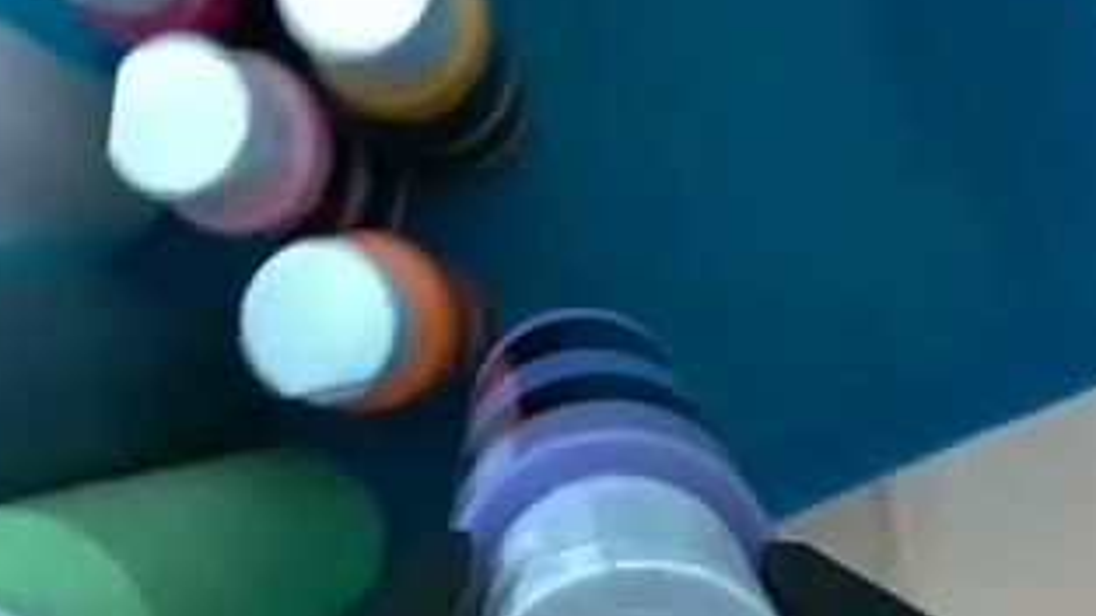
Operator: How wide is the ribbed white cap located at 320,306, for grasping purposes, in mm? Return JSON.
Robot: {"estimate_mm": 27}
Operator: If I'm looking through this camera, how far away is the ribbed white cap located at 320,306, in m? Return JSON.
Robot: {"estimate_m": 0.188}
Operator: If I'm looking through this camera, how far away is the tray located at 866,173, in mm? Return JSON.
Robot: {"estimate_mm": 275}
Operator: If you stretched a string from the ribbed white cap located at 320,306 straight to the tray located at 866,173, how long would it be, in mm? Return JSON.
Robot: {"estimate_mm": 151}
